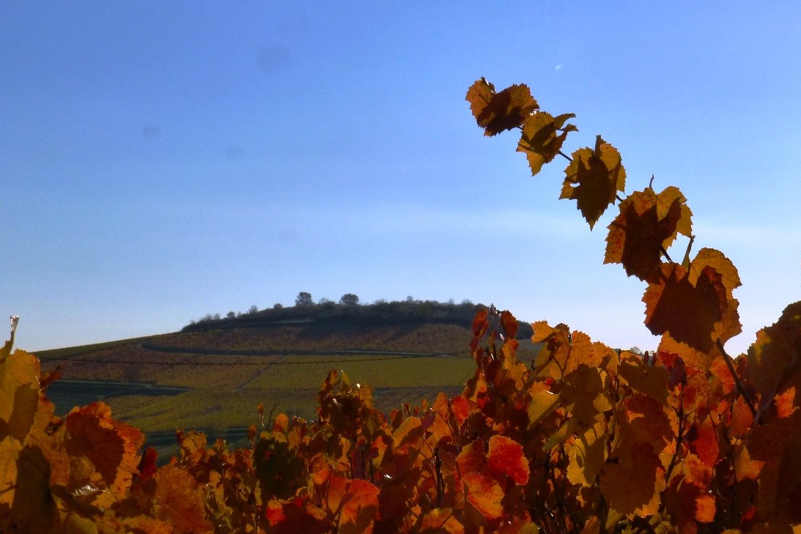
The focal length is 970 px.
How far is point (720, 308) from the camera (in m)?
1.11
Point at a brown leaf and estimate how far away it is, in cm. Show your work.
Position in the image: (646, 231)
Edges: (623, 267), (676, 188)
Size in the image = √((676 - 623)² + (267 - 188)²) = 95 px
Real size ≈ 11.0 cm
Distance from the camera = focal length · real size / size in the image = 970 · 11.0 / 95 = 112.3 cm
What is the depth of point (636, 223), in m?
1.12
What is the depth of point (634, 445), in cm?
114.3
